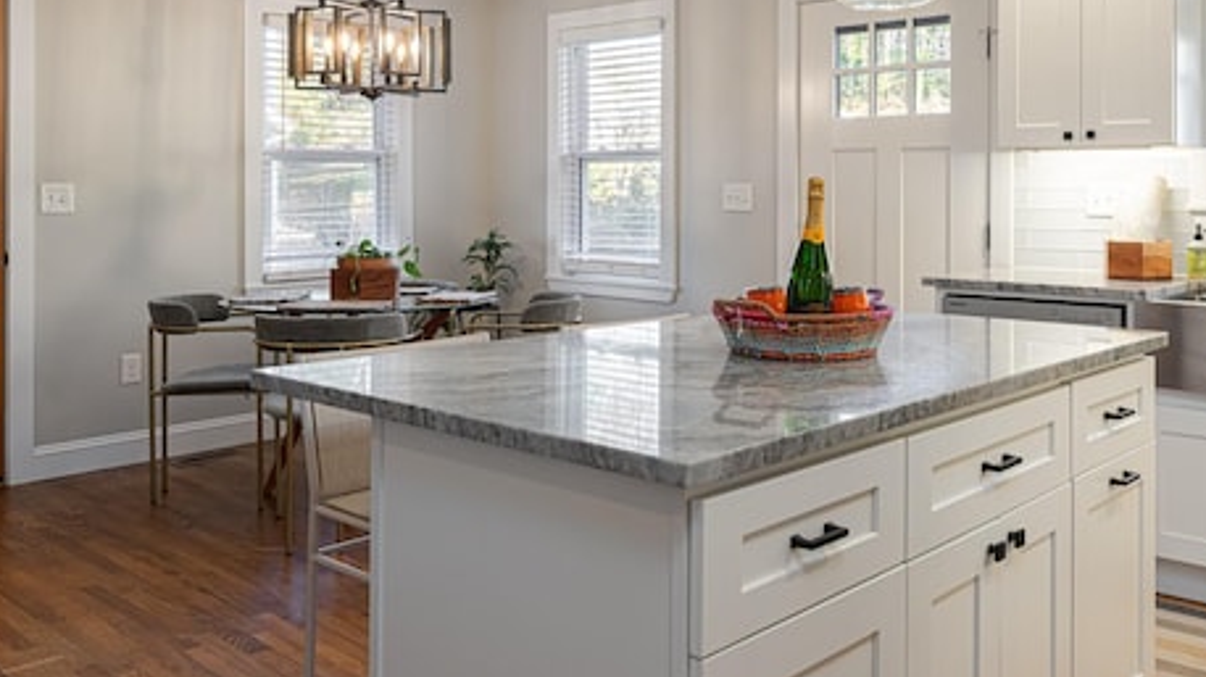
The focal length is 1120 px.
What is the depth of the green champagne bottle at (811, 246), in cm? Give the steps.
Opposite edges: (811, 177), (811, 314)
True size ≈ 25.8 cm
Size in the image = 314 - 177 = 137 px
Distance = focal length · true size / size in the image = 1120 · 25.8 / 137 = 210.9 cm
